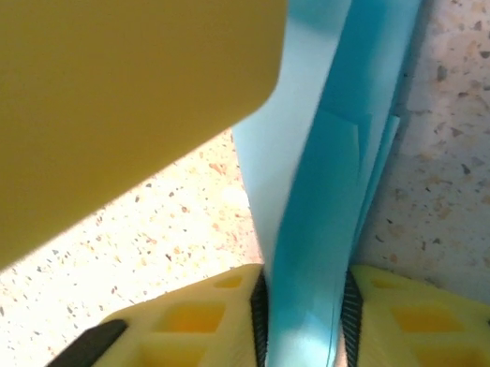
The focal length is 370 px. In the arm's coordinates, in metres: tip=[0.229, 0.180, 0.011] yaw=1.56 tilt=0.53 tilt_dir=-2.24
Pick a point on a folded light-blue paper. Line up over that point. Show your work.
Folded light-blue paper: pixel (322, 58)
Going straight down, the gripper lands at: (305, 282)
Error right in the picture ~ 0.005 m
Error up in the picture ~ 0.055 m
Picture right, in the arm's axes = (cos(yaw), sin(yaw)) = (cos(1.56), sin(1.56)) = (0.011, 1.000)
Picture up, in the arm's axes = (-sin(yaw), cos(yaw)) = (-1.000, 0.011)
Move = error right * picture right + error up * picture up = 0.005 * (0.011, 1.000) + 0.055 * (-1.000, 0.011) = (-0.055, 0.006) m
Goal = tip + move = (0.229, 0.180) + (-0.055, 0.006) = (0.174, 0.186) m
Distance to move = sqrt((-0.055)**2 + 0.006**2) = 0.055 m
Already lined up (within 0.02 m)? 0.055 >= 0.02, so no
